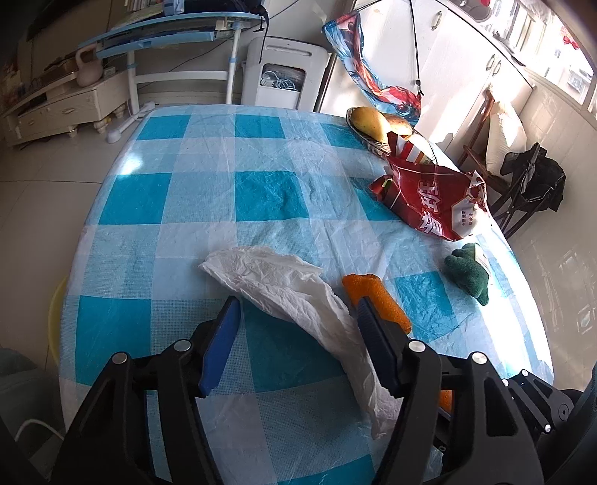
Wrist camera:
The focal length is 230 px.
Q: When you look at this picture and think about how far things are from the camera, which would you say is nearer, the spot at pixel column 259, row 168 or the spot at pixel column 193, row 404?
A: The spot at pixel column 193, row 404
Q: I'd like the distance from the camera to the spot at pixel column 436, row 138.
A: Roughly 105.7 centimeters
Q: The spot at pixel column 127, row 105 nearer to the lens than the spot at pixel column 424, row 83? True or false?
A: False
